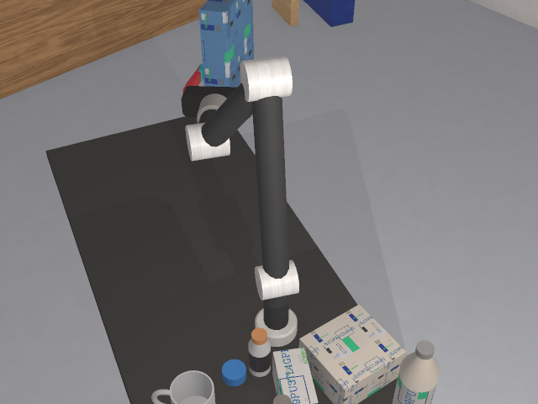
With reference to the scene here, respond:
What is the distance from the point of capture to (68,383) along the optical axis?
2.108 meters

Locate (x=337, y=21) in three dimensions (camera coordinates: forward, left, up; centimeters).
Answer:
(370.6, -35.9, 94.5)

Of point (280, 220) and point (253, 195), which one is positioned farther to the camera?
point (253, 195)

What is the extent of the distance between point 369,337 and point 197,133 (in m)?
0.499

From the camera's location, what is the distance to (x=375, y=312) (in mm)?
2308

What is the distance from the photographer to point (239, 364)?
4.452 feet

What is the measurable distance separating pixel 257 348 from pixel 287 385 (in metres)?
0.090

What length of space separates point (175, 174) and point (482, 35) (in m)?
2.413

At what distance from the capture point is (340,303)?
149.8cm

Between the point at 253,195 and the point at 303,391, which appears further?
the point at 253,195

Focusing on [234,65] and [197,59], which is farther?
[197,59]

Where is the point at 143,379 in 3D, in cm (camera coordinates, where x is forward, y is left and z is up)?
(135.8, 24.2, -34.0)

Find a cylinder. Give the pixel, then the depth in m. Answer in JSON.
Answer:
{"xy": [234, 373], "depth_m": 1.343}

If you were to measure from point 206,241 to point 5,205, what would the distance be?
4.463 feet

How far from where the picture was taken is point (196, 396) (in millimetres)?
1327

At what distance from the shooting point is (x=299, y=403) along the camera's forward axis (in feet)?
4.059

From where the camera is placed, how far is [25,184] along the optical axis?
2.776m

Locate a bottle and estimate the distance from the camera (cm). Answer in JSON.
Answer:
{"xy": [259, 353], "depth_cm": 131.3}

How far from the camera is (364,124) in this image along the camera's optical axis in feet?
10.103
